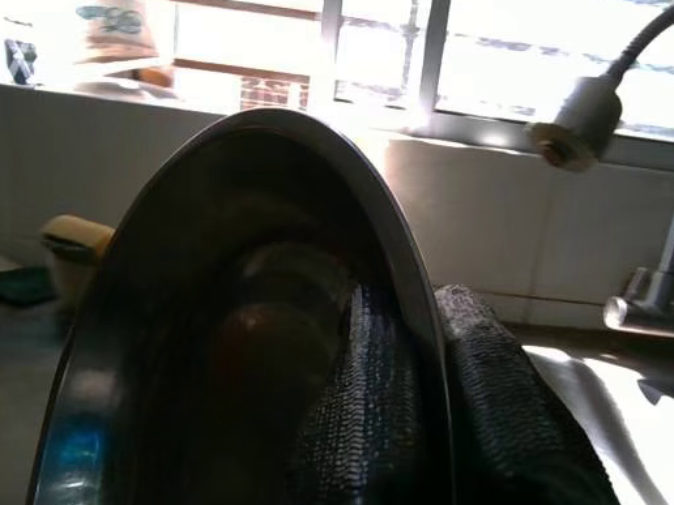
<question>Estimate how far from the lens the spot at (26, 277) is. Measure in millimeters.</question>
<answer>542</answer>
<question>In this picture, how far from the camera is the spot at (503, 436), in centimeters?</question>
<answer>5.9</answer>
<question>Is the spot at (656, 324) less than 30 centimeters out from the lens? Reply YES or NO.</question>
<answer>NO</answer>
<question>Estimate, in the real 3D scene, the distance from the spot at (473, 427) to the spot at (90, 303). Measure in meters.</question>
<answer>0.167</answer>
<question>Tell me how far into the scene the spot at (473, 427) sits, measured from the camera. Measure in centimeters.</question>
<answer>6.3</answer>
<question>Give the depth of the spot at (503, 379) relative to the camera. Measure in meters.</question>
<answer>0.066</answer>
